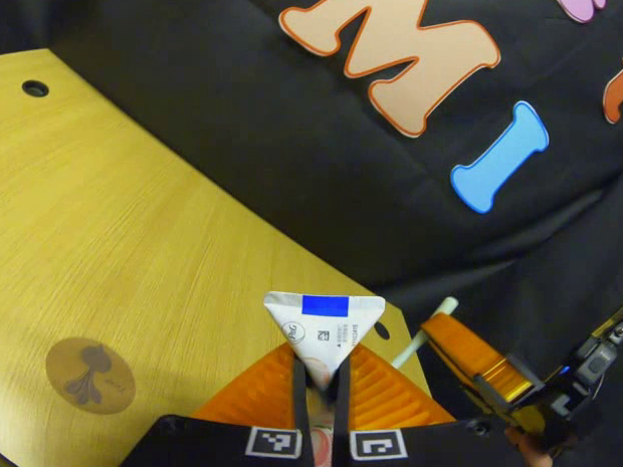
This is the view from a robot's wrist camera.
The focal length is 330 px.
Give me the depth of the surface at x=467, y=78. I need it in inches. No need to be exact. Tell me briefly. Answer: In camera coordinates, the surface at x=467, y=78 has a depth of 19 in.
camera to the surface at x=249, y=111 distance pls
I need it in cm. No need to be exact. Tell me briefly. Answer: From the lens, the surface at x=249, y=111 is about 52 cm away.
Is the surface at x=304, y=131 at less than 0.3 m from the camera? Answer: nope
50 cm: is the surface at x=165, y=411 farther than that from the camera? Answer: nope
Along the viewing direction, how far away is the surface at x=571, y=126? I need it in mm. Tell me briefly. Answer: The surface at x=571, y=126 has a depth from the camera of 530 mm.
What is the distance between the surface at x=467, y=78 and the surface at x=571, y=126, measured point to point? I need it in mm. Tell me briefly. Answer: The 3D distance between the surface at x=467, y=78 and the surface at x=571, y=126 comes to 327 mm.
